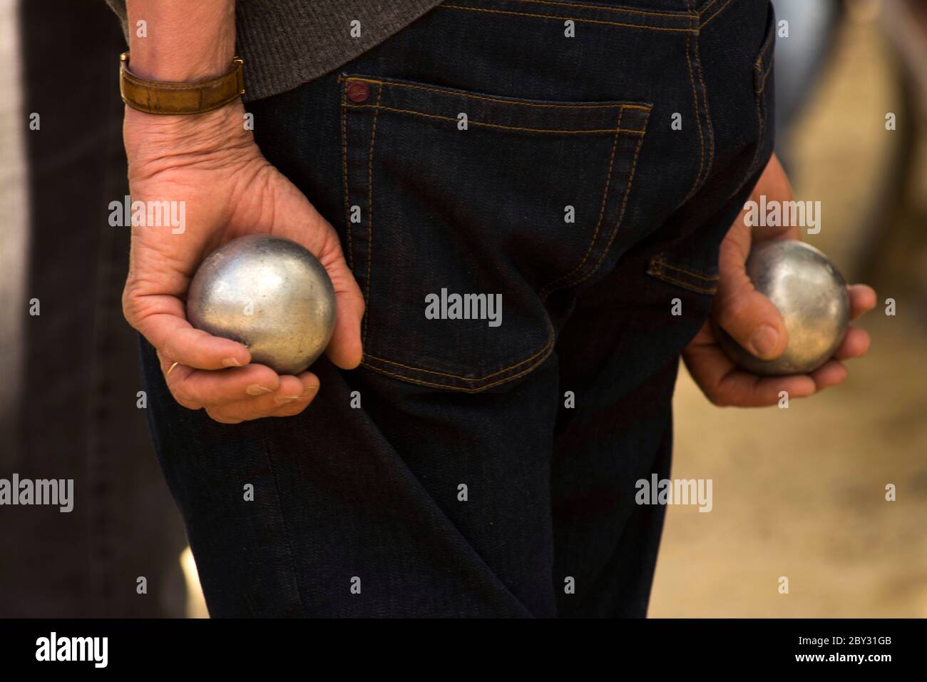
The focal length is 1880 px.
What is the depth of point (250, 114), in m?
0.95
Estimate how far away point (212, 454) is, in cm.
98.5
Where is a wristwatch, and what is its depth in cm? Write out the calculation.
Location: (180, 91)
Endpoints: (120, 92), (244, 90)
Apparent size = √((244 − 120)² + (92 − 90)²) = 124 px
Physical size ≈ 6.1 cm
Depth = focal length × physical size ÷ apparent size = 1880 × 6.1 ÷ 124 = 92.5 cm
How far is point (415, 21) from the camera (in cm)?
92.7
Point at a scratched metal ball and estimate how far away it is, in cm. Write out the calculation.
Location: (266, 299)
Endpoints: (201, 265), (331, 337)
Apparent size = √((331 − 201)² + (337 − 265)²) = 149 px
Physical size ≈ 7.3 cm
Depth = focal length × physical size ÷ apparent size = 1880 × 7.3 ÷ 149 = 92.1 cm
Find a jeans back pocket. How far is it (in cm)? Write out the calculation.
Location: (475, 222)
Endpoints: (386, 372), (544, 102)
Apparent size = √((544 − 386)² + (372 − 102)²) = 313 px
Physical size ≈ 15.9 cm
Depth = focal length × physical size ÷ apparent size = 1880 × 15.9 ÷ 313 = 95.5 cm
